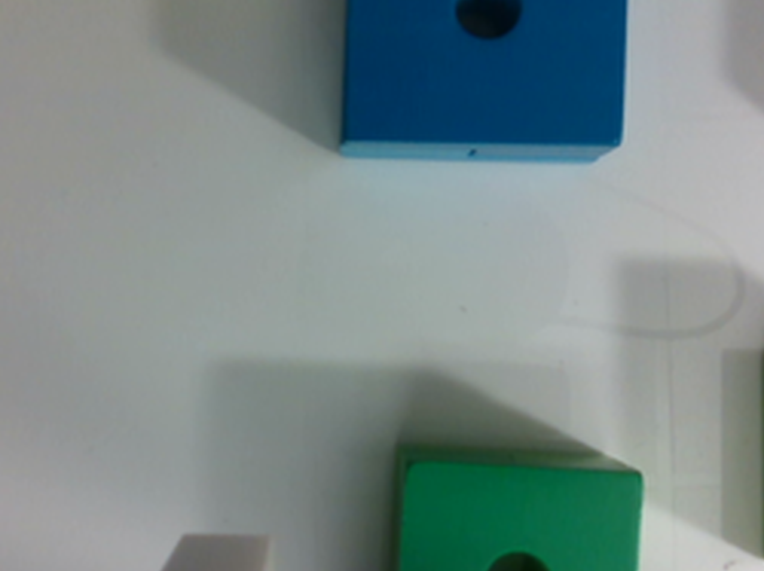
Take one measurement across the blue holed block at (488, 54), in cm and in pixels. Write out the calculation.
Real span ≈ 7.0 cm
Edges: (347, 52), (625, 56)
Apparent span = √((625 - 347)² + (56 - 52)²) = 278 px
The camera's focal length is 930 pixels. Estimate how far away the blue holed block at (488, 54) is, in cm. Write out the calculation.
Depth = focal length × real span / apparent span = 930 × 7.0 / 278 = 23.4 cm
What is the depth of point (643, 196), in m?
0.266
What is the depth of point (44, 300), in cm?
26.6
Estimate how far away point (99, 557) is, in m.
0.266
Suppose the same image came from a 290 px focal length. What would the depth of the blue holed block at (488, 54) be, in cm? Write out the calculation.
Depth = focal length × real span / apparent span = 290 × 7.0 / 278 = 7.3 cm
